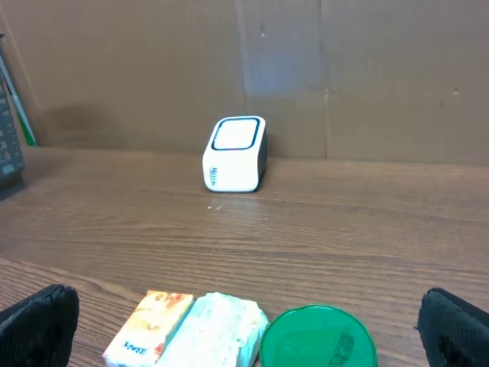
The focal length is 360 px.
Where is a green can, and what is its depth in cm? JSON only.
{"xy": [317, 341], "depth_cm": 20.5}
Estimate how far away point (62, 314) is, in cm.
8.9
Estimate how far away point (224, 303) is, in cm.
31.3
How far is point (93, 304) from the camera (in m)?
0.38
